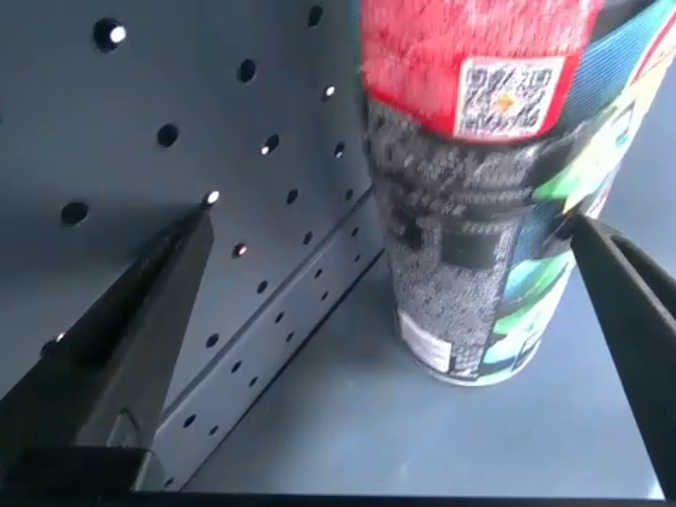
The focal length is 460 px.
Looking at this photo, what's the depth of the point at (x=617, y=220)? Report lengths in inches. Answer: Depth: 9.6 inches.
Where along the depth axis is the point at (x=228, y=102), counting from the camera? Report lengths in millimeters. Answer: 107 millimeters, roughly.
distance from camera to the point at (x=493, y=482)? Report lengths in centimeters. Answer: It's roughly 17.3 centimeters from the lens.
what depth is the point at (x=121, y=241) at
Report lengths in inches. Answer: 4.1 inches from the camera.
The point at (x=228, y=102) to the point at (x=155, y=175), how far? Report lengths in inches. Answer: They're about 0.9 inches apart.
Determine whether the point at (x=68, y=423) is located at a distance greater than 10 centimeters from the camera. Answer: no
